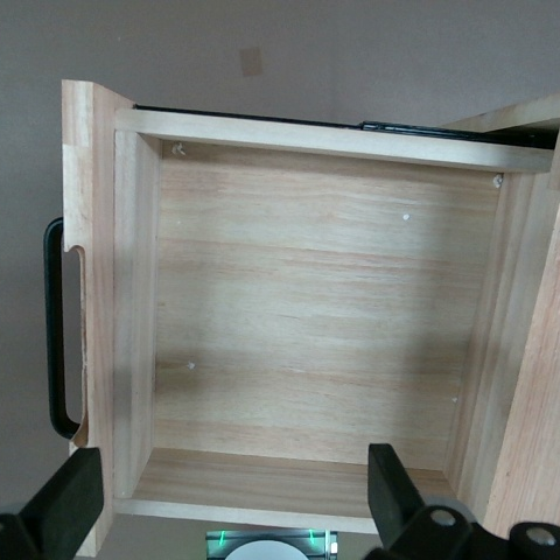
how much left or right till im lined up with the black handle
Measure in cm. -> 13.6 centimetres to the left.
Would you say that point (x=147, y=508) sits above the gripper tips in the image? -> No.
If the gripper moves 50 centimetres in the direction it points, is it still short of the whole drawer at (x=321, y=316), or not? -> No.
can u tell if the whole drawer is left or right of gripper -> Right.
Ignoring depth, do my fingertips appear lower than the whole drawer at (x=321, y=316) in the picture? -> Yes.
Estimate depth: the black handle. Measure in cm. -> 32.3 centimetres.
